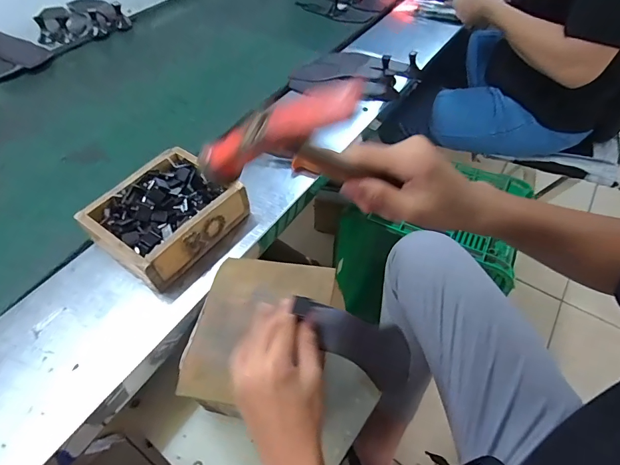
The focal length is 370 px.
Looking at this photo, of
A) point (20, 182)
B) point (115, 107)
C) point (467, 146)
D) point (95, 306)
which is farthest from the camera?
point (467, 146)

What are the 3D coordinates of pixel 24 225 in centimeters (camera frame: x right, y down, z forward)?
(-46.1, -1.1, 61.5)

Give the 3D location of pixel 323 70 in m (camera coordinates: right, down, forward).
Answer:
(0.030, -0.358, 0.822)

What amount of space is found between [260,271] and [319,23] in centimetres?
83.5

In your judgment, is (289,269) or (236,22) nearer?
(289,269)

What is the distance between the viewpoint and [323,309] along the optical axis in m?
0.388

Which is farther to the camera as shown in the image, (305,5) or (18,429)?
(305,5)

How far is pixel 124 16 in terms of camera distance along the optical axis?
3.306 ft

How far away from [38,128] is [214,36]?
0.439 meters

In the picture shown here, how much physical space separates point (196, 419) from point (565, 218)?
1.660 ft

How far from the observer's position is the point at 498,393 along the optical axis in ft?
1.674

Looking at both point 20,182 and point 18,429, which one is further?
point 20,182

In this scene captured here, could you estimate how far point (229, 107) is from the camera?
2.626 ft

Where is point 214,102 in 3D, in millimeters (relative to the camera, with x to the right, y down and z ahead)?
(-202, -278, 802)

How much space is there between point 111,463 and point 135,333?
85.2 cm

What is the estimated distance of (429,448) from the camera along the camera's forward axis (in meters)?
1.068

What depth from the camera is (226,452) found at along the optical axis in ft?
1.618

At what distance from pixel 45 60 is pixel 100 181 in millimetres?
460

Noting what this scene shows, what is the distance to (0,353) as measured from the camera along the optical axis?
452 mm

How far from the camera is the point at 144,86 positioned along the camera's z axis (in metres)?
0.840

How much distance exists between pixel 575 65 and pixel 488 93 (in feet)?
0.739

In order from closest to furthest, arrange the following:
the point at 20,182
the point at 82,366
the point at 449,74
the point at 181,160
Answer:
the point at 82,366, the point at 181,160, the point at 20,182, the point at 449,74

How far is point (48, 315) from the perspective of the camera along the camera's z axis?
1.579ft
